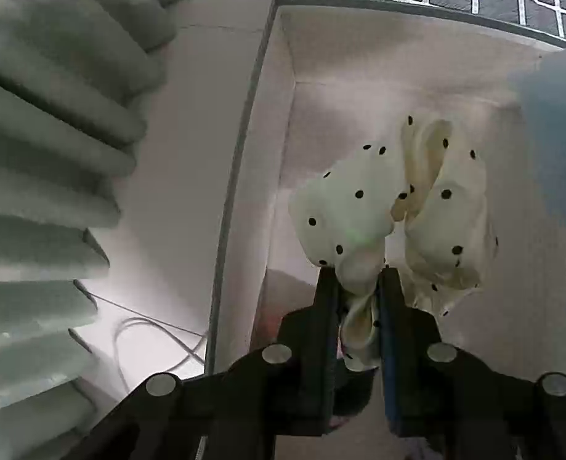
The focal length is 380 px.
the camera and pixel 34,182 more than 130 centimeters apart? nope
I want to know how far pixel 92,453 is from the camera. ~5.7 centimeters
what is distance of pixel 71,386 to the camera ~85.9 centimeters
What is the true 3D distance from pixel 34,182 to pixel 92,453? ~69.3 centimeters
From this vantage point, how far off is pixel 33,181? ~58.8 centimeters
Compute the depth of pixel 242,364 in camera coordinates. ~8.3 centimeters
